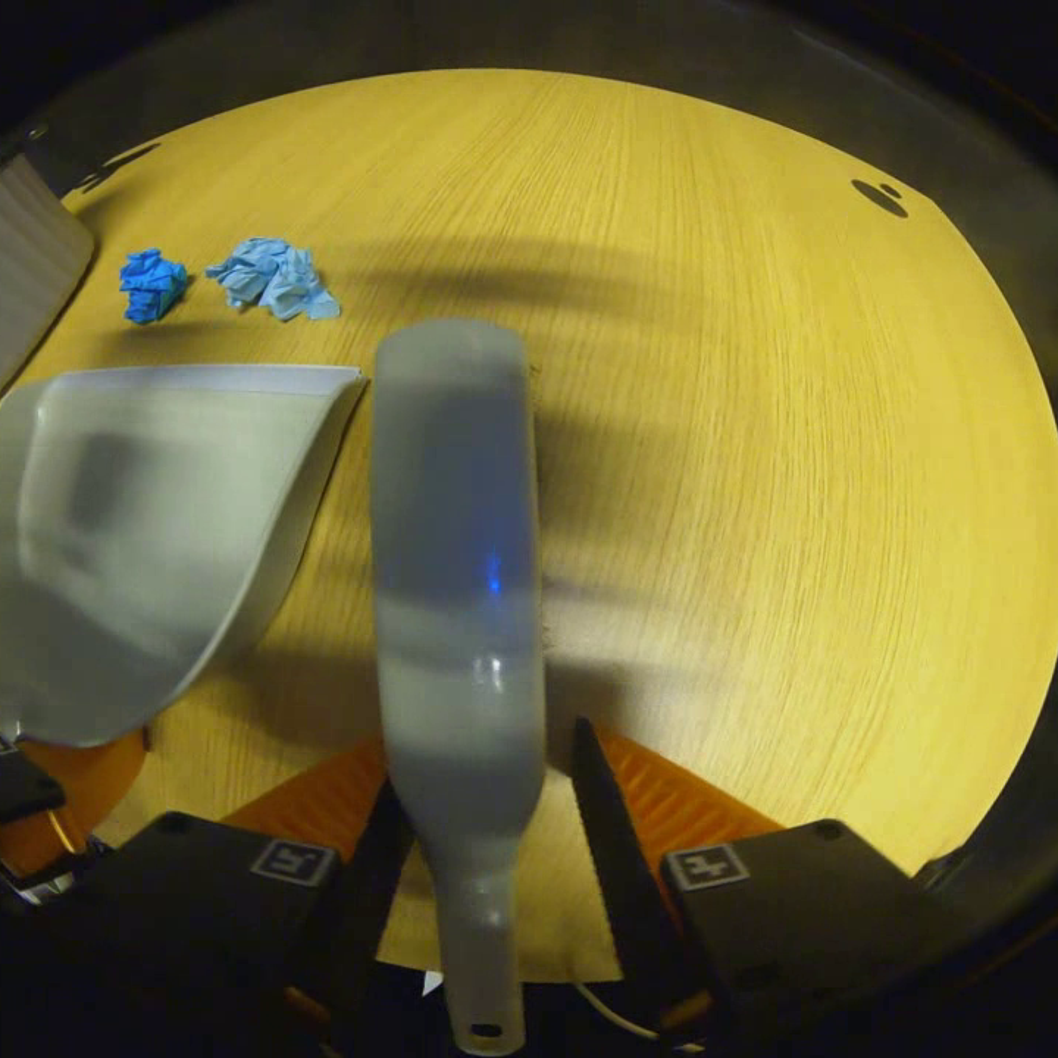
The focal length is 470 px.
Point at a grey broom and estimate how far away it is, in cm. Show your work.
Pixel: (454, 529)
Edge pixels: (379, 692), (544, 685)
Size in pixels = √((544 − 379)² + (692 − 685)²) = 165 px
Real size ≈ 3.6 cm
Depth = focal length × real size / size in pixels = 470 × 3.6 / 165 = 10.3 cm
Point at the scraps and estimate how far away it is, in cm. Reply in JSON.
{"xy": [152, 282], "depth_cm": 13.2}
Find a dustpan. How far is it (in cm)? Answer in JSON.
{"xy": [128, 544], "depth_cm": 14.2}
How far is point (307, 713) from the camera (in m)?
0.133
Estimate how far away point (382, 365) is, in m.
0.100
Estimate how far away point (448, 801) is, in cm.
9.4
